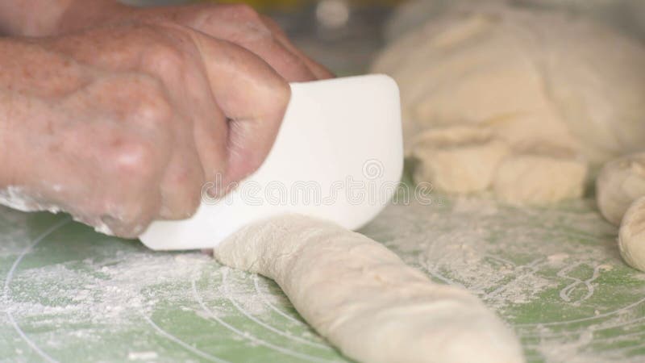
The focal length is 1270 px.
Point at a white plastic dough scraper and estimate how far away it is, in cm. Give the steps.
Position in the image: (310, 164)
Edges: (155, 249), (399, 111)
Span in the image = √((399 − 155)² + (249 − 111)²) = 280 px
Real span ≈ 12.1 cm
Depth = focal length × real span ÷ span in the image = 1270 × 12.1 ÷ 280 = 54.9 cm
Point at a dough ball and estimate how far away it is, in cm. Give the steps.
Position in the image: (457, 158)
Edges: (413, 156), (508, 152)
Span in the image = √((508 − 413)² + (156 − 152)²) = 95 px
Real span ≈ 4.9 cm
Depth = focal length × real span ÷ span in the image = 1270 × 4.9 ÷ 95 = 65.5 cm
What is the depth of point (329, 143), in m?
0.546
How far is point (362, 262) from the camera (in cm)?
49.4
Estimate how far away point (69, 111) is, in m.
0.457
